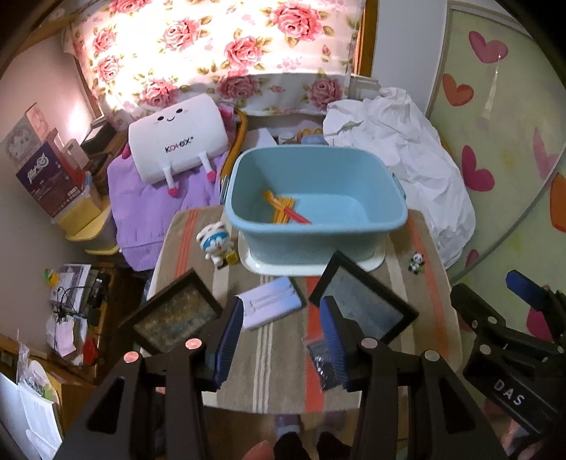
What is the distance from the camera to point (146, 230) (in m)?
0.73

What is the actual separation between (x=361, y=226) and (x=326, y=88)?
0.85 m

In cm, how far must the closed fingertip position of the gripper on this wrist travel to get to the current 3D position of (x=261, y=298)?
29.0

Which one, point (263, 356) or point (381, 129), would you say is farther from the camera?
point (381, 129)

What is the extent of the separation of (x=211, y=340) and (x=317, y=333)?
1.176 ft

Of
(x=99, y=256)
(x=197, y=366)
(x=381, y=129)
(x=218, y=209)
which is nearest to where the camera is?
(x=197, y=366)

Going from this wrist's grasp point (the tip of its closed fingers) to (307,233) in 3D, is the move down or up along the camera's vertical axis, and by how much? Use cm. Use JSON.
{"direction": "up", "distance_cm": 5.2}

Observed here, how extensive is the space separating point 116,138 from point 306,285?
1265 millimetres

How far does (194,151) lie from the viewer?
68.5 centimetres

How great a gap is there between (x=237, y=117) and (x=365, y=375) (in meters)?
0.97

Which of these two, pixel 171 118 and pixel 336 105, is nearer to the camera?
pixel 171 118

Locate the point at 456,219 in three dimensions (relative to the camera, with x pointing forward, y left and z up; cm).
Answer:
(63.1, -68.7, 9.9)

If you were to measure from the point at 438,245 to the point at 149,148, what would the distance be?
46.04 inches

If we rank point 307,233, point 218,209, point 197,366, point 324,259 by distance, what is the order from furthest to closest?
point 218,209 > point 324,259 > point 307,233 > point 197,366

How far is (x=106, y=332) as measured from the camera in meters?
0.63

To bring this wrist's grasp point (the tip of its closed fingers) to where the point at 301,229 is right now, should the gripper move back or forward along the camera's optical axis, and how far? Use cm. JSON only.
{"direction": "forward", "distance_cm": 20.3}

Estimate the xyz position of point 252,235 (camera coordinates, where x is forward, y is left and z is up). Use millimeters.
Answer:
(376, 46, 15)

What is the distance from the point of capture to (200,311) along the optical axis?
0.38 m

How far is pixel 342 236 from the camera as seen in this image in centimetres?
36.0

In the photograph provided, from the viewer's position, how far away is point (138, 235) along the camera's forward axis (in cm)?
74.1

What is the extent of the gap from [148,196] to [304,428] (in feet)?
4.11

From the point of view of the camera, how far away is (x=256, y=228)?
1.107 ft

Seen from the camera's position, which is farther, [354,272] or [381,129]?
[381,129]

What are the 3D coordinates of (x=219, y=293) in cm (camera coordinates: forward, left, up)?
(44.6, 12.7, -10.4)

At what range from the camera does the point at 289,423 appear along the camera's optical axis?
755 mm

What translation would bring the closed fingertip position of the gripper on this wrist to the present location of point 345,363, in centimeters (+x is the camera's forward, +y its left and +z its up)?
(-6.0, -2.5, -1.0)

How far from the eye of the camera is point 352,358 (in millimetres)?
71
